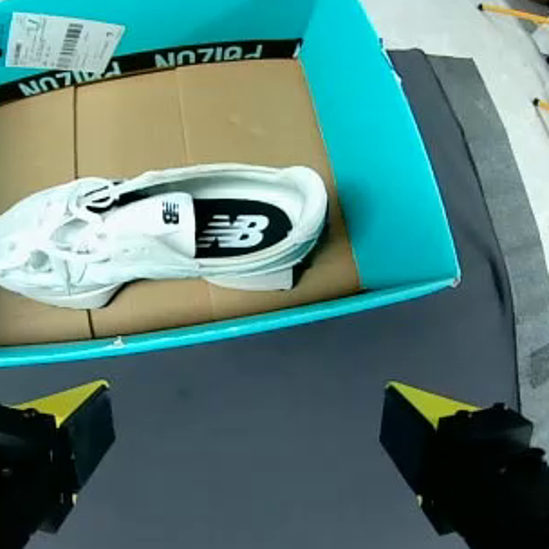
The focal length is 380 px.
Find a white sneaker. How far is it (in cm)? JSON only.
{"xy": [159, 232], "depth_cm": 25.4}
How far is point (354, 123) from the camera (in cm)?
29.9
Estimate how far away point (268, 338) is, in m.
0.34
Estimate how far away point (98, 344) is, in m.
0.19
